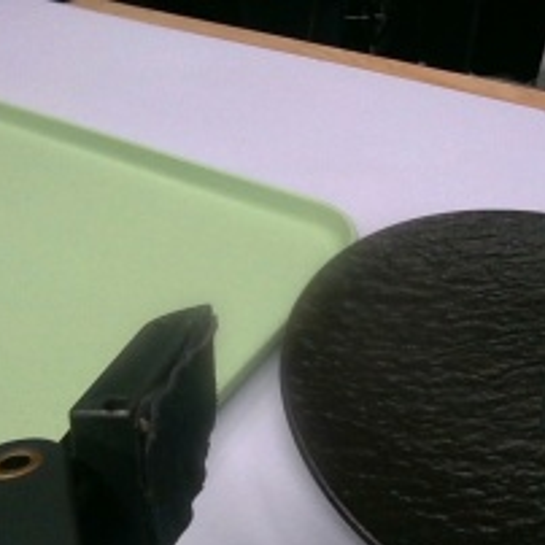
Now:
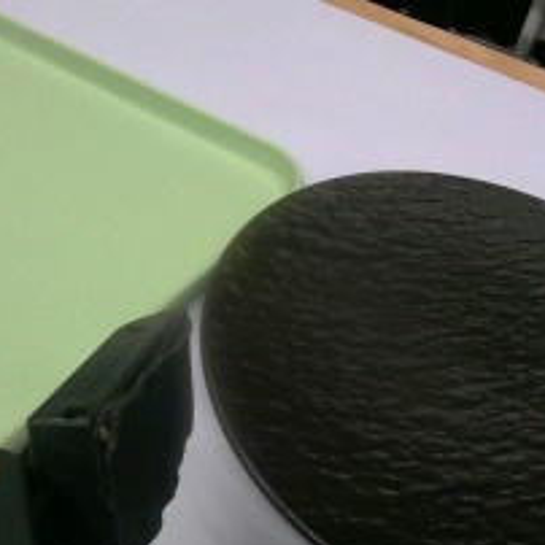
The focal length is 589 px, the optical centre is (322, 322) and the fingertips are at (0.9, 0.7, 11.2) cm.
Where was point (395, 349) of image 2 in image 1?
[471, 385]
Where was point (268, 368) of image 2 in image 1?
[350, 417]
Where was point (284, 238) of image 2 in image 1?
[348, 290]
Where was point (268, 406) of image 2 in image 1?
[355, 453]
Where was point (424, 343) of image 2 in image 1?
[500, 377]
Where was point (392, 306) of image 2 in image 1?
[461, 343]
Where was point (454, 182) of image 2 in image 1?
[504, 215]
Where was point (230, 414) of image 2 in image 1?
[321, 464]
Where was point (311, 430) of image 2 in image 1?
[403, 474]
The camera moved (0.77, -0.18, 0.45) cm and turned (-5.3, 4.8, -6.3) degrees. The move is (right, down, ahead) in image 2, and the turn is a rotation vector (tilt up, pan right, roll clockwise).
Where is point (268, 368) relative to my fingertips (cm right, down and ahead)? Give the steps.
Same point in image 1: (350, 417)
Lens distortion: small
Corrected for the turn = (350, 417) rotated by (5.3, -4.8, 6.3) degrees = (293, 362)
Parallax in x = 293 - 268 = 25 px
Pixels from centre = 293 - 322 = -29 px
Depth = (focal length × move right - pixels from centre × move ahead) / parallax = (589 × 0.77 - (-29) × 0.45) / 25 = (453.53 - (-13.05)) / 25 = 466.58 / 25 = 18.7 cm
Right of the camera = (x - centre x) × depth / focal length = (268 - 322) × 18.7 / 589 = -1.7 cm
Down from the camera = (y - centre y) × depth / focal length = (368 - 322) × 18.7 / 589 = 1.5 cm
Offset = (right, down, depth) - fingertips = (-1.7, 1.5, 18.7) - (0.9, 0.7, 11.2) = (-2.6, 0.8, 7.5) cm
Is that point where the fingertips would close? no
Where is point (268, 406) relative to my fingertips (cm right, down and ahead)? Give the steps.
Same point in image 1: (355, 453)
Lens distortion: small
Corrected for the turn = (355, 453) rotated by (5.3, -4.8, 6.3) degrees = (294, 397)
Parallax in x = 294 - 268 = 26 px
Pixels from centre = 294 - 322 = -28 px
Depth = (focal length × move right - pixels from centre × move ahead) / parallax = (589 × 0.77 - (-28) × 0.45) / 26 = (453.53 - (-12.6)) / 26 = 466.13 / 26 = 17.9 cm
Right of the camera = (x - centre x) × depth / focal length = (268 - 322) × 17.9 / 589 = -1.6 cm
Down from the camera = (y - centre y) × depth / focal length = (406 - 322) × 17.9 / 589 = 2.6 cm
Offset = (right, down, depth) - fingertips = (-1.6, 2.6, 17.9) - (0.9, 0.7, 11.2) = (-2.5, 1.9, 6.7) cm
Is that point where the fingertips would close? no
